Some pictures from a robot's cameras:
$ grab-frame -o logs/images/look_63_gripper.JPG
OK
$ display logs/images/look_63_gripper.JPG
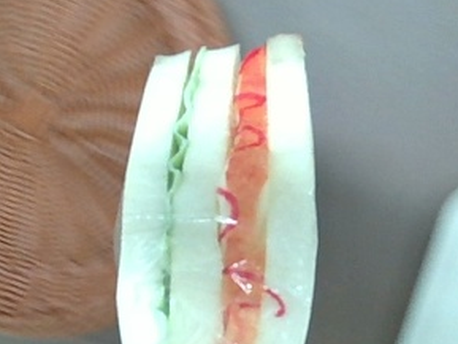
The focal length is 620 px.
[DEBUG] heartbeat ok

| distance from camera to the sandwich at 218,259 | 15.0 cm |
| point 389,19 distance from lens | 40.1 cm |
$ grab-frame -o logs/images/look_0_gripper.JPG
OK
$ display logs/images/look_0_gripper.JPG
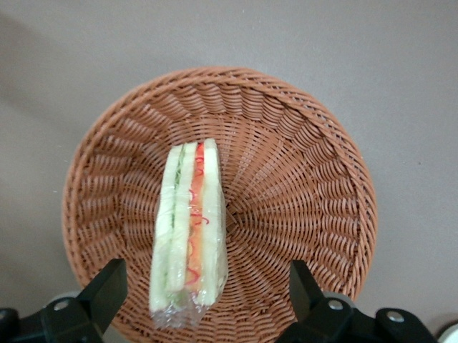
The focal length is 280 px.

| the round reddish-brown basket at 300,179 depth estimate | 28.8 cm |
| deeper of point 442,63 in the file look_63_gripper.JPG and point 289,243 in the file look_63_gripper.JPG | point 442,63 in the file look_63_gripper.JPG |
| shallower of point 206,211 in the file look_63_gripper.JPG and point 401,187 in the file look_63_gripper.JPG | point 206,211 in the file look_63_gripper.JPG |
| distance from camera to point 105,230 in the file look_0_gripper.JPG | 29.4 cm |
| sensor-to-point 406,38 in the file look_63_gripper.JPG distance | 40.1 cm |
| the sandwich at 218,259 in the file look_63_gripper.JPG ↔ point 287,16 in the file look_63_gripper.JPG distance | 29.1 cm |
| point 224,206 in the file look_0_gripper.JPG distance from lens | 27.5 cm |
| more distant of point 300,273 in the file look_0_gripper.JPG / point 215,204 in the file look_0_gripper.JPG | point 215,204 in the file look_0_gripper.JPG |
